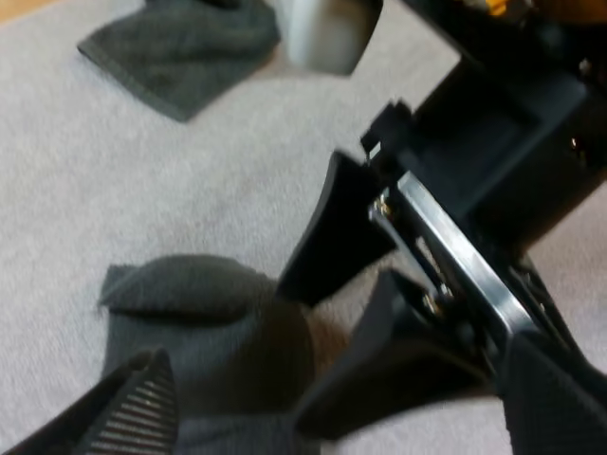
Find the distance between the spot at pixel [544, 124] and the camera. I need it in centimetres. 15.3 cm.
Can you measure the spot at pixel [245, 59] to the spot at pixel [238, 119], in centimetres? 6.9 cm.
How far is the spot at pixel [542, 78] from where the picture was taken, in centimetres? 15.5 cm.
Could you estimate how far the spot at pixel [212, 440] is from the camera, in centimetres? 35.6 cm.
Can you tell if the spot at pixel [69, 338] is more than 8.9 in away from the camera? Yes.
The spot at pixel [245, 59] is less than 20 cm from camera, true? No.
